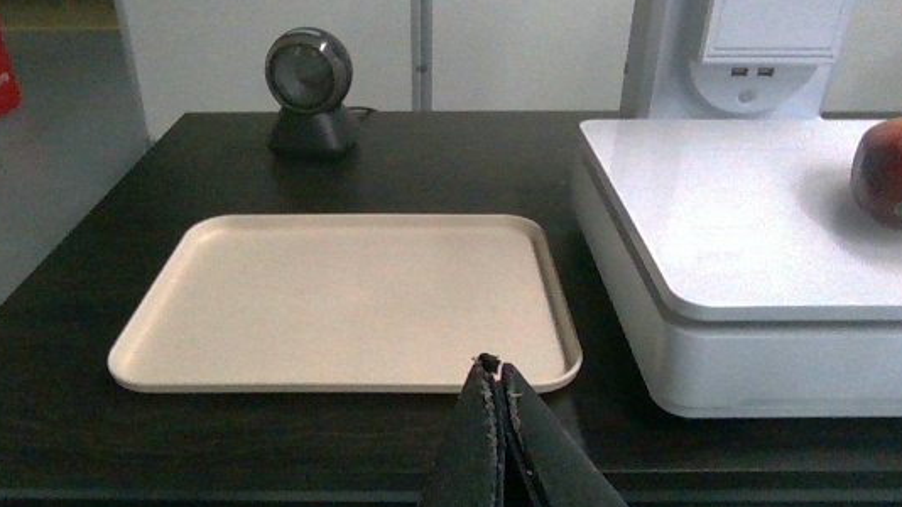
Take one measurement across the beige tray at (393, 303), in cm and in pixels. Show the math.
Actual size ≈ 30.0 cm
Opposite edges: (141, 303), (565, 303)
Apparent size = 565 - 141 = 424 px
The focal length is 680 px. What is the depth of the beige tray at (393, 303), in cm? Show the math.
Distance = focal length · actual size / apparent size = 680 · 30.0 / 424 = 48.1 cm
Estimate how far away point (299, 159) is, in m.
0.734
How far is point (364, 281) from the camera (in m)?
0.524
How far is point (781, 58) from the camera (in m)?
0.596
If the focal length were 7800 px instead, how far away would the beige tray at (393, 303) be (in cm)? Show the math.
Distance = focal length · actual size / apparent size = 7800 · 30.0 / 424 = 551.9 cm
